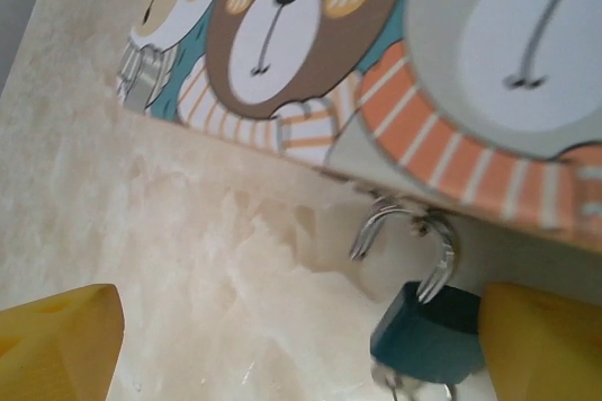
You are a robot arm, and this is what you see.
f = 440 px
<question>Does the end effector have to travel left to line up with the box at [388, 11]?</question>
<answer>No.</answer>
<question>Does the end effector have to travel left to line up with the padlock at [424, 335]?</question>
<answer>No.</answer>
